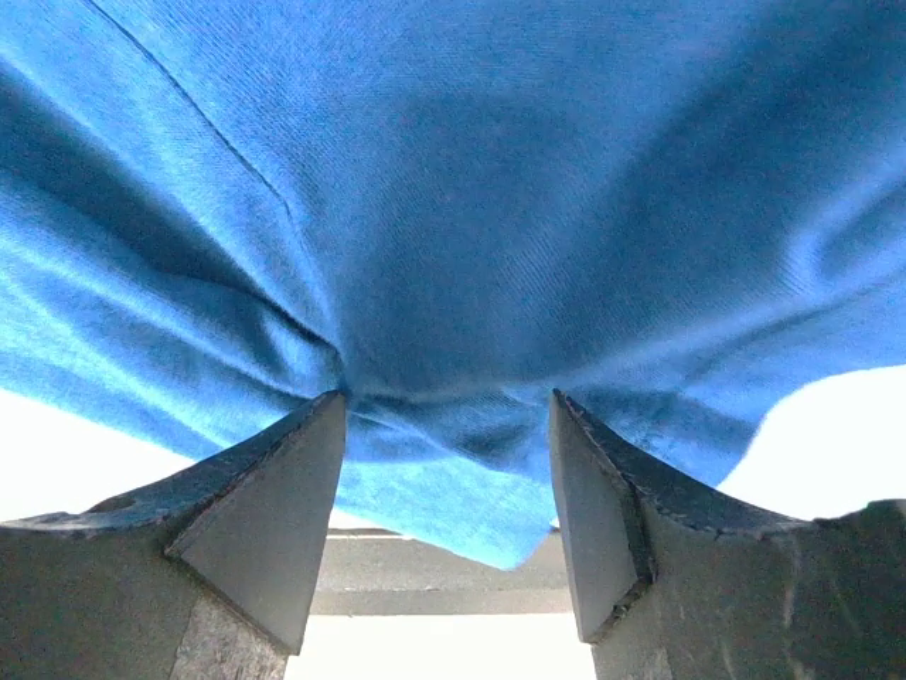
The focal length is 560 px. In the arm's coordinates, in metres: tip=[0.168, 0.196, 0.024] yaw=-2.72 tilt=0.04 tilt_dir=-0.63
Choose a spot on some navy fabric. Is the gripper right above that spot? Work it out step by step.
Navy fabric: at (445, 211)
Where the gripper would land: (445, 390)
Error right in the image ≈ 0.001 m
Error up in the image ≈ 0.051 m
Image right, in the arm's axes = (cos(yaw), sin(yaw)) = (cos(-2.72), sin(-2.72)) = (-0.912, -0.409)
Image up, in the arm's axes = (-sin(yaw), cos(yaw)) = (0.409, -0.912)
Move = error right * image right + error up * image up = 0.001 * (-0.912, -0.409) + 0.051 * (0.409, -0.912) = (0.020, -0.047) m
Goal = tip + move = (0.168, 0.196) + (0.020, -0.047) = (0.188, 0.149) m
Length of the move = sqrt(0.020^2 + (-0.047)^2) = 0.051 m
Lined up (within 0.02 m)? 0.051 >= 0.02, so no
